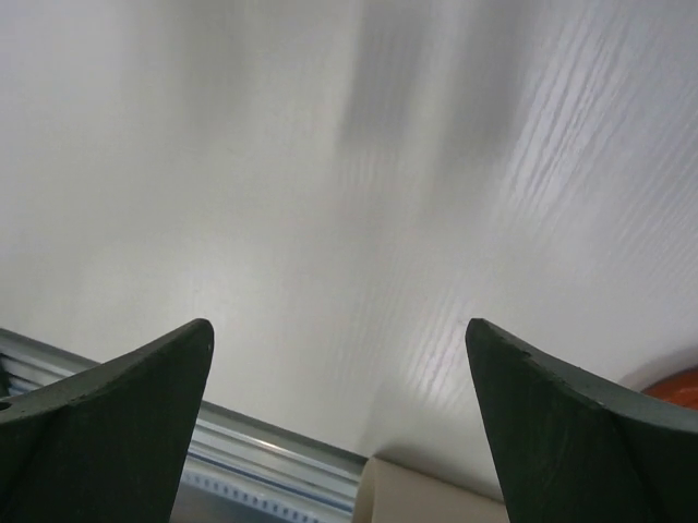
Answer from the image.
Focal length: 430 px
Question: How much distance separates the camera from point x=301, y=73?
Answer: 18.6 centimeters.

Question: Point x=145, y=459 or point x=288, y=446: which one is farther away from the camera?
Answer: Point x=288, y=446.

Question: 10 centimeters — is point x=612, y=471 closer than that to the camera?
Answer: Yes.

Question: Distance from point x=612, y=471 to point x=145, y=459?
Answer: 9.6 centimeters.

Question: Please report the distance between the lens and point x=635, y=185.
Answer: 18.1 centimeters.

